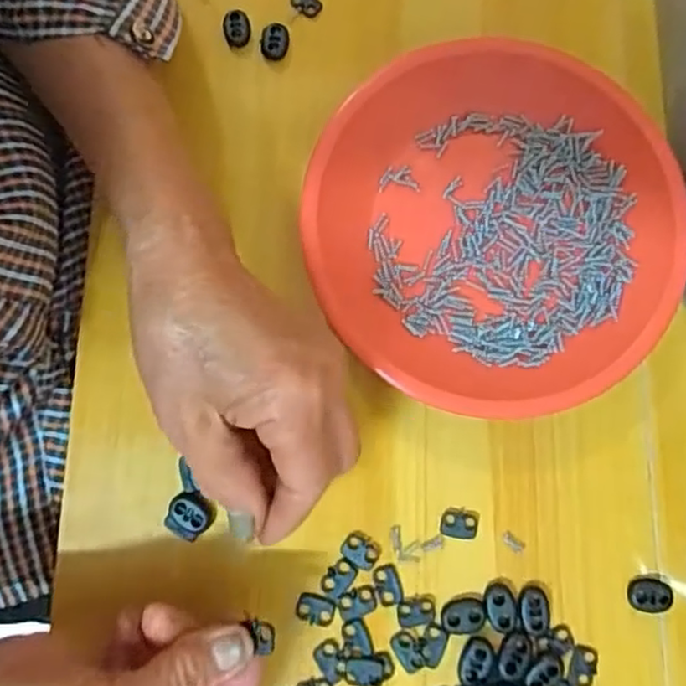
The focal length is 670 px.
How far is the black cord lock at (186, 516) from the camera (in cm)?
32.8
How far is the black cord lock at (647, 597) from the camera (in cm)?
32.7
